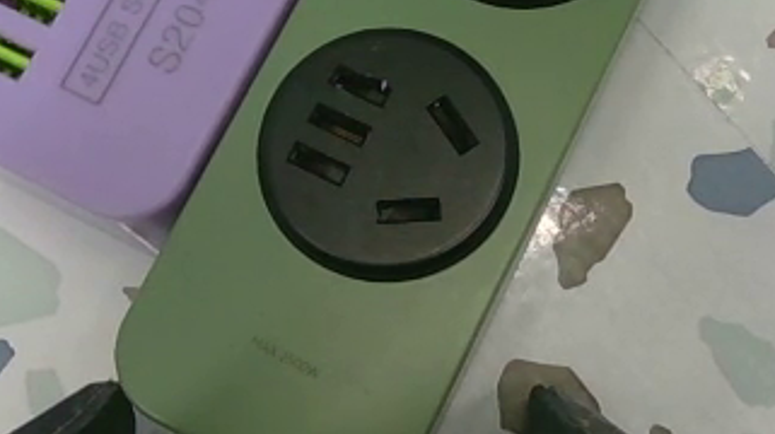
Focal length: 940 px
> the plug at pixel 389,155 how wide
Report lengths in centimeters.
3.6 centimeters.
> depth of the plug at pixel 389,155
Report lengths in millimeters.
131 millimeters.
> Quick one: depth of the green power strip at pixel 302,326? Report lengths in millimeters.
129 millimeters.
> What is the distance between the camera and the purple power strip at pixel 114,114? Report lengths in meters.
0.135 meters.
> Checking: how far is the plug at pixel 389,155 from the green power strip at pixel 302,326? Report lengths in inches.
1.0 inches.
